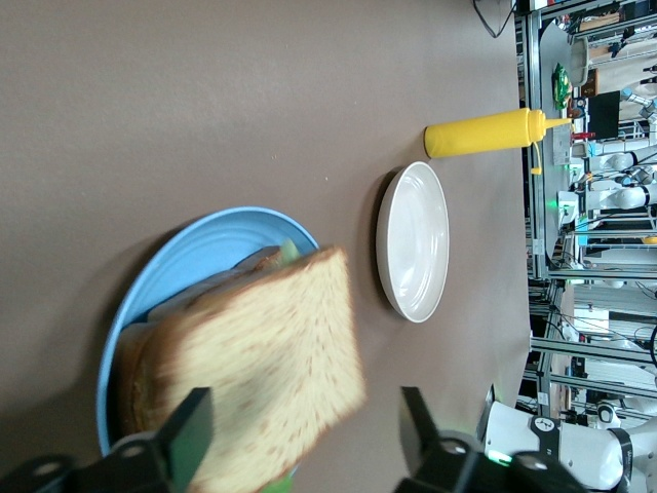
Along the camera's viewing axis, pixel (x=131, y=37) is 215 millimetres out.
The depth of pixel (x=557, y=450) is 804 millimetres.
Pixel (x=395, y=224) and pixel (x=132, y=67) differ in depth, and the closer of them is pixel (x=132, y=67).
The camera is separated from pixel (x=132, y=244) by 218 millimetres.
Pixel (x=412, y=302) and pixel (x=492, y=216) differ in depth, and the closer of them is pixel (x=412, y=302).
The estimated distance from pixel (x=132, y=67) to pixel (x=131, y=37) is 16 millimetres.
